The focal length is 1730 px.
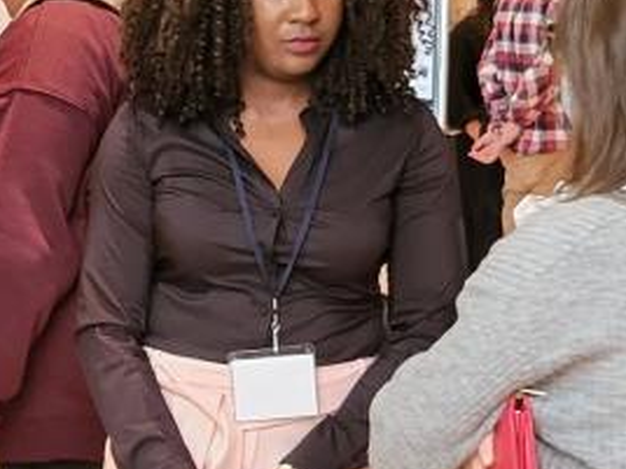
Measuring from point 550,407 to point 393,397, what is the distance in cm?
16

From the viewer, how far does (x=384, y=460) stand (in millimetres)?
1744

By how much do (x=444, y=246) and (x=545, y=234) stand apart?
0.72 m

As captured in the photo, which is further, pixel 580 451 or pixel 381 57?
pixel 381 57

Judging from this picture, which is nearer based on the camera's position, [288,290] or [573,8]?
[573,8]

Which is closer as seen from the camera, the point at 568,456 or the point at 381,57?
the point at 568,456

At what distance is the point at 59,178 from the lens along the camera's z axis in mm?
2453

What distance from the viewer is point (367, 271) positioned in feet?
7.67

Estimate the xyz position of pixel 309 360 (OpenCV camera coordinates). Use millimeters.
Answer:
(-4, 162, 2240)

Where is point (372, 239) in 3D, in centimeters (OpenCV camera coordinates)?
(8, 1, 230)

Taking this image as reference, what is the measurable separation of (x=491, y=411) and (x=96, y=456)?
1.06 meters

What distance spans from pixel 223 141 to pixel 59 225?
31 centimetres

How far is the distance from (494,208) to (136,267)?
19.5ft

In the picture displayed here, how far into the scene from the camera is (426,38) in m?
5.29

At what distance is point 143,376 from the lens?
2278 mm

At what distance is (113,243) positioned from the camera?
90.3 inches

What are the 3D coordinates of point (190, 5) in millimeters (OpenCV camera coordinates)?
(-153, -291, 2260)

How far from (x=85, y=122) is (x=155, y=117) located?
0.19m

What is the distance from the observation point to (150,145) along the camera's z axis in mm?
2287

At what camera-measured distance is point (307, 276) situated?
2.28 m

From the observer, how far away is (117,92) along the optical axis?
2.50 meters
